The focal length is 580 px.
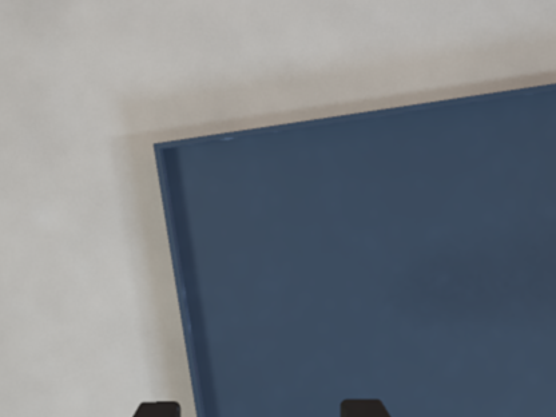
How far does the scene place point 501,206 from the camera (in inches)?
10.32

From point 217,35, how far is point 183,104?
0.034m

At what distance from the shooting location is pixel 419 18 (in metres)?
0.259

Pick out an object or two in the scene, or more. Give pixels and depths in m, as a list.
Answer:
- tray [435, 310]: 0.264 m

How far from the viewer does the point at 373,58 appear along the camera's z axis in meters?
0.259

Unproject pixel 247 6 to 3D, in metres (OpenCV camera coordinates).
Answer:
(-0.013, -0.090, 0.256)

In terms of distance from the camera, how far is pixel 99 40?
25.5cm

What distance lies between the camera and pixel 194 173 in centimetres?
25.7

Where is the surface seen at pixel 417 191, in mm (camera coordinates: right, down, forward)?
(62, -7, 261)

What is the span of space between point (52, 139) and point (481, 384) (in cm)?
22.5

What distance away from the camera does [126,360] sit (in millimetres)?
265

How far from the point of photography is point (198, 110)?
0.259 meters

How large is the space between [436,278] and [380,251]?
2.8cm

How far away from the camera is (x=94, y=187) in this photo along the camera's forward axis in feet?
0.851
